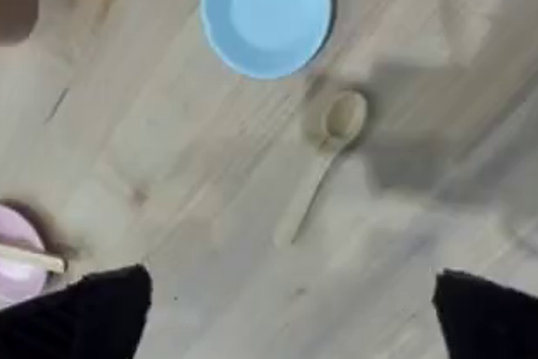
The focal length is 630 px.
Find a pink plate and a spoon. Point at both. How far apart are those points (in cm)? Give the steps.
Pink plate: pixel (11, 280), depth ~ 49.8 cm
Spoon: pixel (349, 109), depth ~ 37.3 cm
Gap in the image plane ~ 27.7 cm
Depth gap = 49.8 - 37.3 = 12.5 cm
Total distance = sqrt(gap in the image plane**2 + depth gap**2) = sqrt(27.7**2 + 12.5**2) = 30.4 cm
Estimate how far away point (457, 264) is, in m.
0.385
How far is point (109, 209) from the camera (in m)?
0.452
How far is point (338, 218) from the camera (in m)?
0.399
